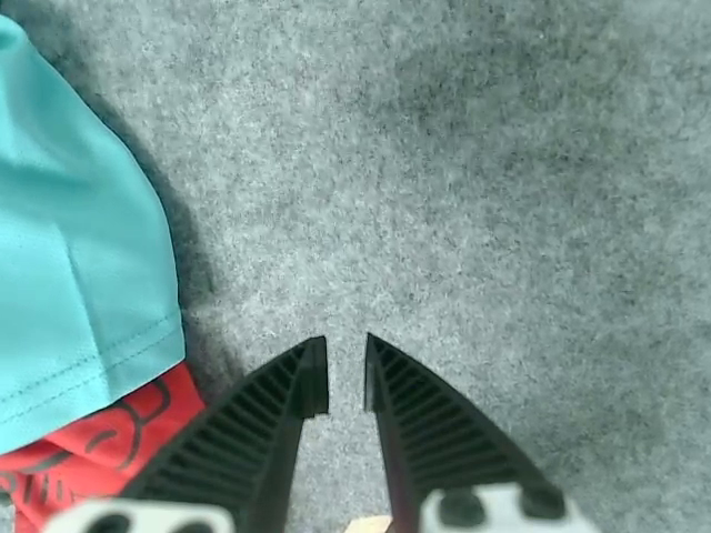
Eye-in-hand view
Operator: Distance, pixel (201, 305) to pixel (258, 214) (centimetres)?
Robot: 4.9 centimeters
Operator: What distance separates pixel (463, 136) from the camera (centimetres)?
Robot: 20.3 centimeters
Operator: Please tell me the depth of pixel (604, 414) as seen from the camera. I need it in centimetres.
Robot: 22.8 centimeters
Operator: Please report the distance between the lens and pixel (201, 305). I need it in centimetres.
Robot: 22.4 centimeters
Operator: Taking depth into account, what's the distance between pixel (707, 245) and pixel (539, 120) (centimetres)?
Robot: 8.9 centimeters
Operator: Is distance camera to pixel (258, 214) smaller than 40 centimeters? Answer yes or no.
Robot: Yes
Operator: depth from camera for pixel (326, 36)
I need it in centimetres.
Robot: 19.4 centimeters
